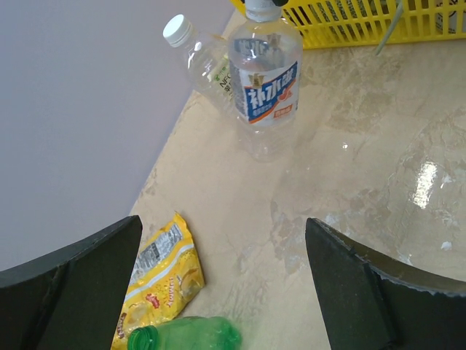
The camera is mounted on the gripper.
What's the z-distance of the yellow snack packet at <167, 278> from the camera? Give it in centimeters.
49.5

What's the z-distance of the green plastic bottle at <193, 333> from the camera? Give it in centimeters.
32.1

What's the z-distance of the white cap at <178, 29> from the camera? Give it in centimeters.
37.5

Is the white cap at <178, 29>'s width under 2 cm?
No

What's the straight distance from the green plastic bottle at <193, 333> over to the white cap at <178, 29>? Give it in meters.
0.379

